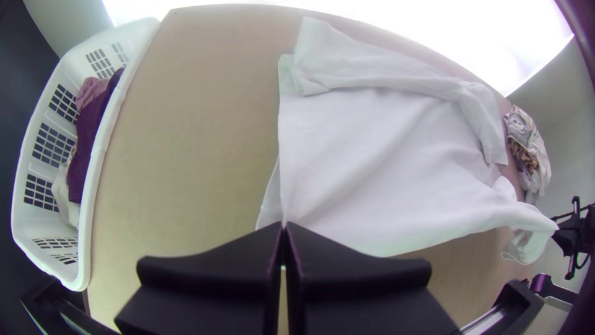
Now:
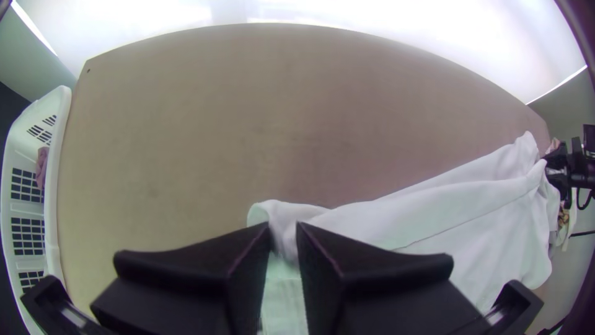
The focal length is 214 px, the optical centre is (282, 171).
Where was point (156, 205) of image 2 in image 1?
[228, 62]
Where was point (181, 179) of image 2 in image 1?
[245, 53]
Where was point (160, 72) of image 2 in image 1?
[233, 17]
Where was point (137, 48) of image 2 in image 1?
[215, 7]
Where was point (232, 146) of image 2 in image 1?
[273, 44]
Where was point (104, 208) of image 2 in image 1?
[188, 65]
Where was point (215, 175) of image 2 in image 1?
[264, 52]
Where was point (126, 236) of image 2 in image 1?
[202, 75]
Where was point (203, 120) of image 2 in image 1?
[259, 35]
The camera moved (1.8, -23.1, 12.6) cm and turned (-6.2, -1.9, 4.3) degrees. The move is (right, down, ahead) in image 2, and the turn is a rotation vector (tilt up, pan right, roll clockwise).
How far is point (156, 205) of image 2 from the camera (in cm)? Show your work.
Match in image 1: (228, 62)
Lens distortion: too large to triangulate
Depth ≈ 16.2 cm
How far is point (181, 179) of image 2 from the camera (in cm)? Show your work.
Match in image 1: (245, 53)
Lens distortion: too large to triangulate
Depth ≈ 16.7 cm
